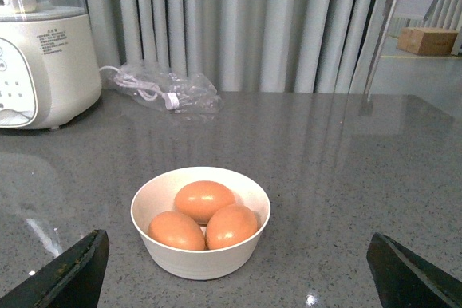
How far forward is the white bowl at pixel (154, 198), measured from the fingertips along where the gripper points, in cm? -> 17.0
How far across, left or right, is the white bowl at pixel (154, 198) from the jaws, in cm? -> left 5.8
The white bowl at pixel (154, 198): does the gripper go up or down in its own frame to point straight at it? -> down
